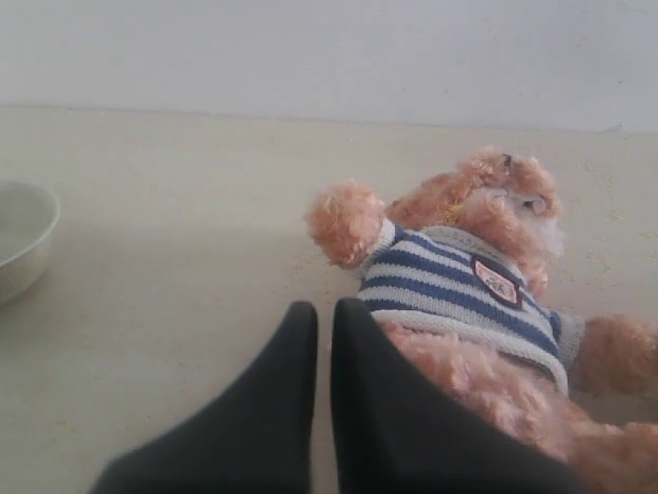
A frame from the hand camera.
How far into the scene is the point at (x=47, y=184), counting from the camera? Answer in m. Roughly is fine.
0.52 m.
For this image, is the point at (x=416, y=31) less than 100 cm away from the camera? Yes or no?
Yes.
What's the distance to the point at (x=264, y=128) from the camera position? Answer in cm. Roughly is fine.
65 cm.
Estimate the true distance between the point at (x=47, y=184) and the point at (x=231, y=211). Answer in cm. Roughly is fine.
19 cm.
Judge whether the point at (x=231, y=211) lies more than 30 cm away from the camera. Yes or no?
Yes.
